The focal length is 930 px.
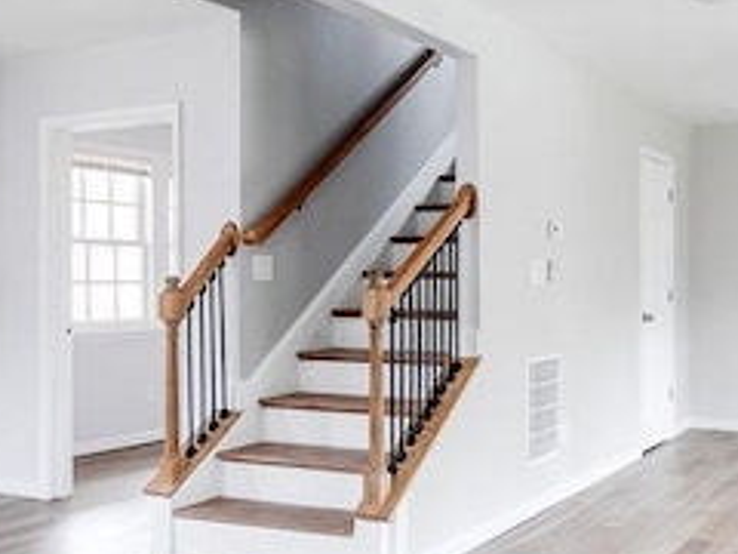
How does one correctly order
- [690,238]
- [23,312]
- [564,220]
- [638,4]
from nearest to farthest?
[638,4] → [564,220] → [23,312] → [690,238]

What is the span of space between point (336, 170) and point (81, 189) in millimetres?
3330

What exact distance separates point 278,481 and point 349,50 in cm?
244

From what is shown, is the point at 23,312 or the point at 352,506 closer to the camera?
the point at 352,506

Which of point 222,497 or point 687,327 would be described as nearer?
point 222,497

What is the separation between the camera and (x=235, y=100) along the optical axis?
500 centimetres

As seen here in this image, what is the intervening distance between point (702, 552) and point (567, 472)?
1.21 metres

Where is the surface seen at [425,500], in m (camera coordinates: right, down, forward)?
(0.26, 0.95, 4.02)

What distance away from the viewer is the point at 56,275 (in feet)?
19.6

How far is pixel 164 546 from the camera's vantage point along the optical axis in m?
4.41

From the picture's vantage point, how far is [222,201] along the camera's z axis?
17.2 ft

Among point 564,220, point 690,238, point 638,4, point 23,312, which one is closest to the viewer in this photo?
point 638,4

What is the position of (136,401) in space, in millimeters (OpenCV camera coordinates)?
(-1667, 947, 7685)

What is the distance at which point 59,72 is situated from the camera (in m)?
5.92

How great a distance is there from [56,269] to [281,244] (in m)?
1.66

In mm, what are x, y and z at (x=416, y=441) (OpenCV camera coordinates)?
(225, 704, 4037)

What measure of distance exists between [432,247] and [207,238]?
1.60m

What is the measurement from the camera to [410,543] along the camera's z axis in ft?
12.9

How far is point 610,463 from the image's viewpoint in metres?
5.67

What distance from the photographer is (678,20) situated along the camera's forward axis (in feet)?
14.0

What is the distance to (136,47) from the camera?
5.58m

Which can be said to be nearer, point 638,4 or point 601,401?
point 638,4

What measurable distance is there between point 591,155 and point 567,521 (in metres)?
2.15
